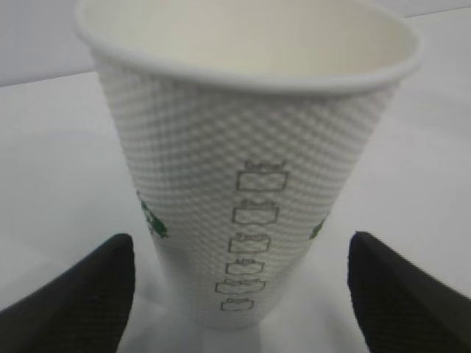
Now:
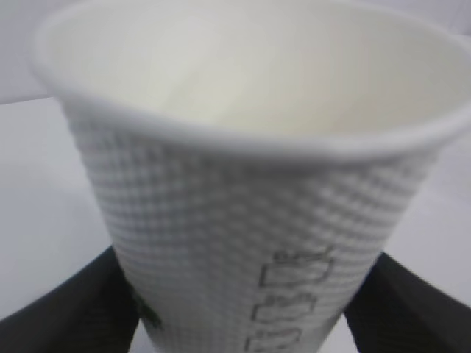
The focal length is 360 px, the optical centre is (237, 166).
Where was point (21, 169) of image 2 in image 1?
[46, 143]
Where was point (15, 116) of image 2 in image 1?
[38, 93]
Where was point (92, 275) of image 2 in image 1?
on the gripper
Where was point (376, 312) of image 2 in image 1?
on the gripper
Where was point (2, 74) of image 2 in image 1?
[24, 55]
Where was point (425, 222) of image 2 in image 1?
out of view
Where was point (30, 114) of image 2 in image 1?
[53, 91]
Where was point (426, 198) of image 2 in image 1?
out of view
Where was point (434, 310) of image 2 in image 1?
on the gripper
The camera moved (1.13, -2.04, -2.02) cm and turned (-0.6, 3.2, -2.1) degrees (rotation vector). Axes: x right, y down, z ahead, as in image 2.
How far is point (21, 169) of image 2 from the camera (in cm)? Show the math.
Match in image 1: (46, 143)
Lens distortion: small
Without the rotation = (46, 143) rotated by (0.6, -3.2, 2.1) degrees = (20, 131)
Parallax in y = 131 - 169 = -38 px
Pixels from centre = 131 - 166 = -35 px
Depth = (focal length * move down - pixels from centre * move ahead) / parallax = (360 * (-2.04) - (-35) * (-2.02)) / (-38) = (-734.4 - 70.7) / (-38) = -805.1 / (-38) = 21.2 cm
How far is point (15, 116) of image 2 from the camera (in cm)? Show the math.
Match in image 1: (38, 93)
Lens distortion: small
Without the rotation = (38, 93) rotated by (0.6, -3.2, 2.1) degrees = (13, 79)
Parallax in y = 79 - 116 = -37 px
Pixels from centre = 79 - 166 = -87 px
Depth = (focal length * move down - pixels from centre * move ahead) / parallax = (360 * (-2.04) - (-87) * (-2.02)) / (-37) = (-734.4 - 175.74) / (-37) = -910.14 / (-37) = 24.6 cm
